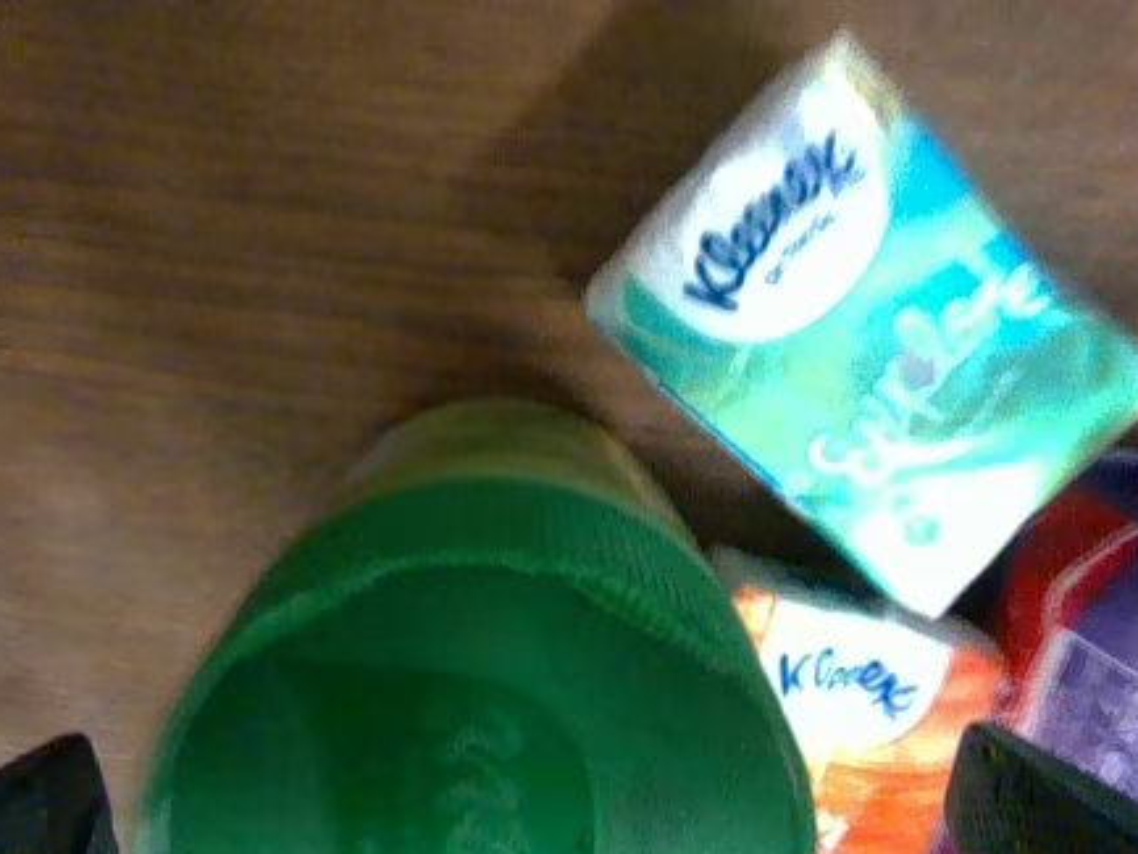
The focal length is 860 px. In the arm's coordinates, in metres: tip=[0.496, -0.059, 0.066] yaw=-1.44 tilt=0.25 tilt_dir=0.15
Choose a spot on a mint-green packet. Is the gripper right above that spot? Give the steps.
Mint-green packet: pixel (826, 298)
Going straight down, the gripper lands at: (525, 776)
Error right in the picture: about 0.041 m
Error up in the picture: about 0.053 m
Picture right, in the arm's axes = (cos(yaw), sin(yaw)) = (cos(-1.44), sin(-1.44)) = (0.130, -0.991)
Picture up, in the arm's axes = (-sin(yaw), cos(yaw)) = (0.991, 0.130)
Move = error right * picture right + error up * picture up = 0.041 * (0.130, -0.991) + 0.053 * (0.991, 0.130) = (0.058, -0.034) m
New position = tip + move = (0.496, -0.059) + (0.058, -0.034) = (0.554, -0.093) m
Length of the move = sqrt(0.058^2 + (-0.034)^2) = 0.067 m
Lined up (within 0.02 m)? 0.067 >= 0.02, so no
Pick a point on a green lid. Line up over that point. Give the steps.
Green lid: pixel (482, 758)
Going straight down, the gripper lands at: (525, 776)
Error right in the picture: about -0.004 m
Error up in the picture: about 0.011 m
Picture right, in the arm's axes = (cos(yaw), sin(yaw)) = (cos(-1.44), sin(-1.44)) = (0.130, -0.991)
Picture up, in the arm's axes = (-sin(yaw), cos(yaw)) = (0.991, 0.130)
Move = error right * picture right + error up * picture up = -0.004 * (0.130, -0.991) + 0.011 * (0.991, 0.130) = (0.010, 0.005) m
New position = tip + move = (0.496, -0.059) + (0.010, 0.005) = (0.506, -0.054) m
Length of the move = sqrt(0.010^2 + 0.005^2) = 0.011 m
Lined up to begin with (within 0.02 m)? 0.011 < 0.02, so yes
